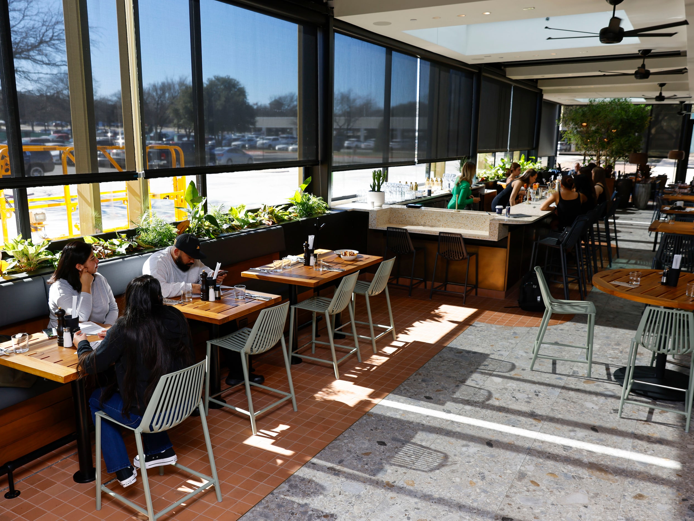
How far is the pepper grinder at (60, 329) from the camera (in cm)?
331.6
